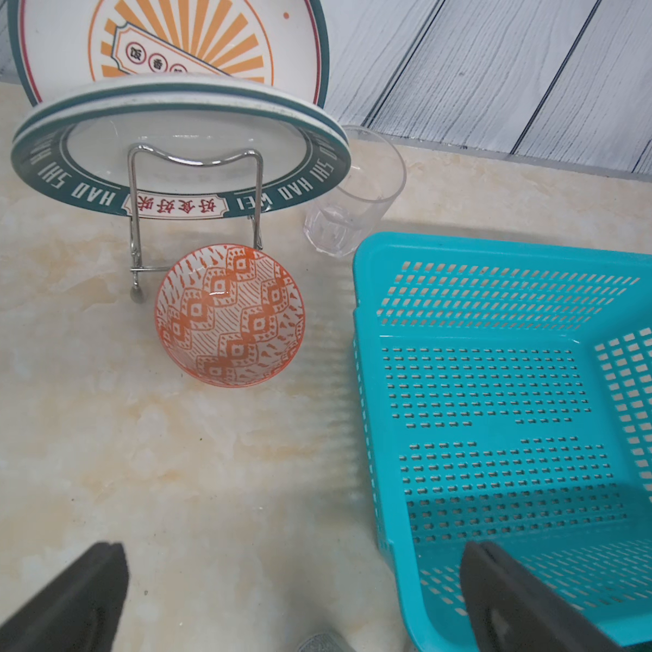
how far forward must the claw go to be level with the patterned bowl seen at (x=229, y=306)
Use inches. Round it.
10
left or right to line up w/ the patterned bowl seen at (x=229, y=306)?
left
The teal basket seen at (x=572, y=431) within 9.4 inches of the fingers' ends?
no
